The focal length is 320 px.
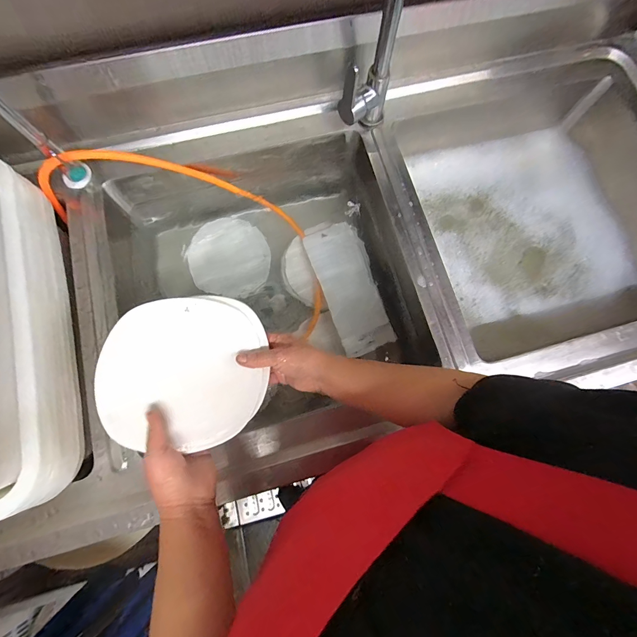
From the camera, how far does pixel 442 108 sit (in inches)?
27.97

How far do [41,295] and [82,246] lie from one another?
123 mm

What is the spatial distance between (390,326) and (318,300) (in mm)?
169

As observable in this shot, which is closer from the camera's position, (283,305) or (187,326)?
(187,326)

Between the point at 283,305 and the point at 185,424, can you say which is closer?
the point at 185,424

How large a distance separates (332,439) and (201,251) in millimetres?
448

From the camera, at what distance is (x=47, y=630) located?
51.6cm

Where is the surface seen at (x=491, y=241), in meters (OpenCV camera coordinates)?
(0.402, -0.180, 0.742)

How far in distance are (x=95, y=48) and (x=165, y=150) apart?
0.19 m

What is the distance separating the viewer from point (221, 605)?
1.014ft

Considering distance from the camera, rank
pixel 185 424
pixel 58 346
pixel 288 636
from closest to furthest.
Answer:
1. pixel 288 636
2. pixel 185 424
3. pixel 58 346

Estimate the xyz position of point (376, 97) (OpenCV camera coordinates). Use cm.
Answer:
(10.2, -38.8, 56.1)

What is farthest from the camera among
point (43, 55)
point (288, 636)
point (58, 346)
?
point (43, 55)

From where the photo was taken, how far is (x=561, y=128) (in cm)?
78.9

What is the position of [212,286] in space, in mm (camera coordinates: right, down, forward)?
(-228, -70, 693)

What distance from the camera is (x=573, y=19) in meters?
0.69

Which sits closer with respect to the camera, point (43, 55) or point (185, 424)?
point (185, 424)

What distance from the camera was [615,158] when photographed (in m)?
0.69

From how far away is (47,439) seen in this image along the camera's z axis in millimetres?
425

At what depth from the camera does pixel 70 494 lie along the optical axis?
473 millimetres

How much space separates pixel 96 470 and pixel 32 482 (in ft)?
0.28

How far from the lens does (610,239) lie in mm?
758

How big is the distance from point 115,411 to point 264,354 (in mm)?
183
